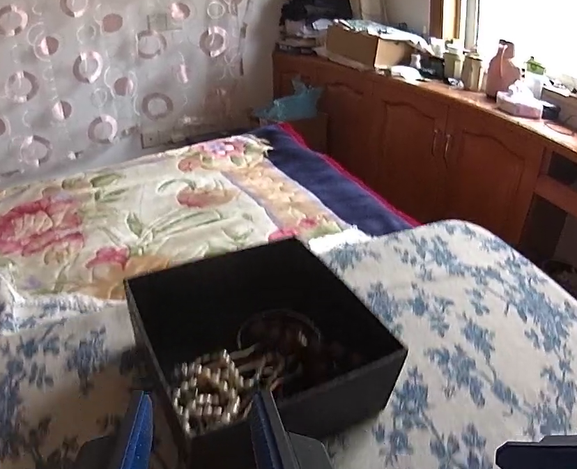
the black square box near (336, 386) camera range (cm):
19.9
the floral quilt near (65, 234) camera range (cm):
93.3
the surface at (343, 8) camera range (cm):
198.4
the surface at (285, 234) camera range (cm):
96.9
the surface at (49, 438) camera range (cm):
20.6
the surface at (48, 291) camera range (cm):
73.4
